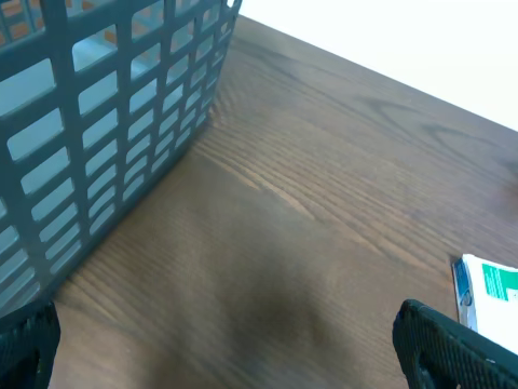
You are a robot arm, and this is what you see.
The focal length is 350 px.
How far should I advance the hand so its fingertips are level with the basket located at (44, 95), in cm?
6.4 cm.

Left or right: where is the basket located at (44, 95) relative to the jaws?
Left.

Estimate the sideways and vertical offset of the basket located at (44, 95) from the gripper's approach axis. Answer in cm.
6.7 cm to the left and 4.8 cm up.

